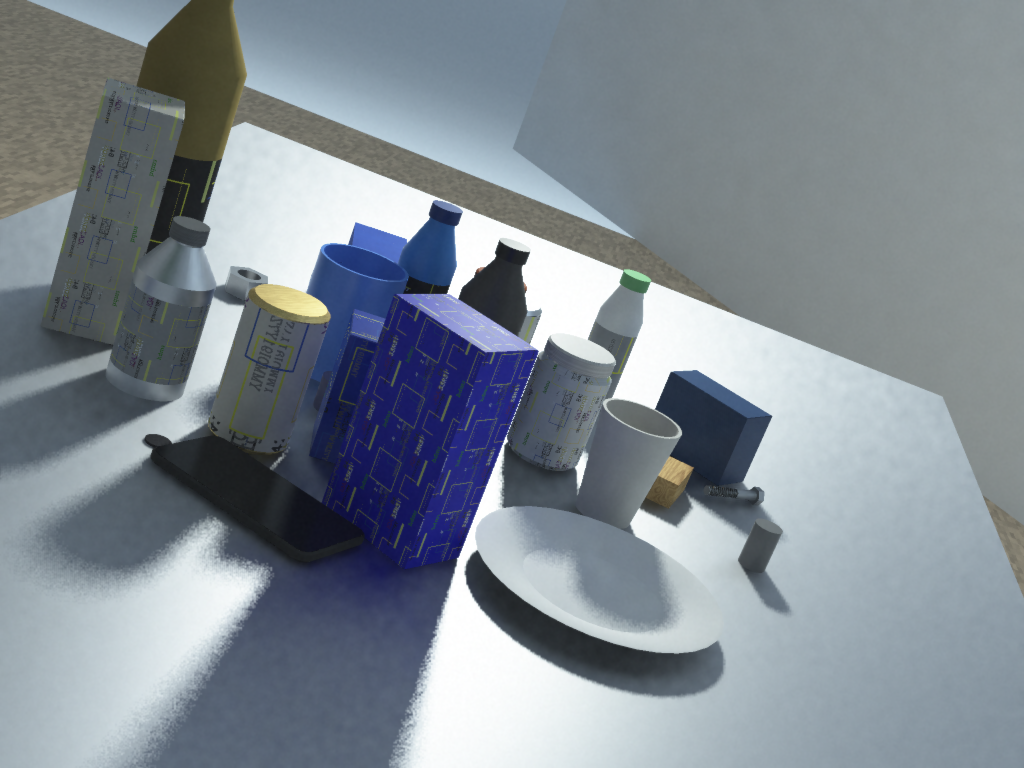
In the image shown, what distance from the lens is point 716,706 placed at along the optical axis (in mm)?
1087

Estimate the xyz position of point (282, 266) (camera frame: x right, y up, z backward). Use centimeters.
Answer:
(-24.8, 12.7, -165.2)

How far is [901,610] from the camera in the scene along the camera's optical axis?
4.511 ft

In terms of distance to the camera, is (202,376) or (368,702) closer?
(368,702)

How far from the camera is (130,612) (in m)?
0.93

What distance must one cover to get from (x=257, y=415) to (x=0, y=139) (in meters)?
3.30

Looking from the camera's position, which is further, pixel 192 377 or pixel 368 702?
pixel 192 377

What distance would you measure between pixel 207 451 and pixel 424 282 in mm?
339

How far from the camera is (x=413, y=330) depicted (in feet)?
3.59

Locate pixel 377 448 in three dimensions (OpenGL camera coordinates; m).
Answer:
(-0.099, -0.047, -1.120)

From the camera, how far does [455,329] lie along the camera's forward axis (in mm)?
1076

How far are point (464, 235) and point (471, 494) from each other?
96.0 centimetres

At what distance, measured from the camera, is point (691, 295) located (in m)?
5.33

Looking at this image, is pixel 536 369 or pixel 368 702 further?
pixel 536 369

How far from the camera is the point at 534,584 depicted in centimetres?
115.4

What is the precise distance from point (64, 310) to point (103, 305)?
0.105ft

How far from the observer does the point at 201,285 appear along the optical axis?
3.943 ft

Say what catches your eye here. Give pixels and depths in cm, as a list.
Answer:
- block (712, 426): 150.3 cm
- cylinder (760, 545): 132.9 cm
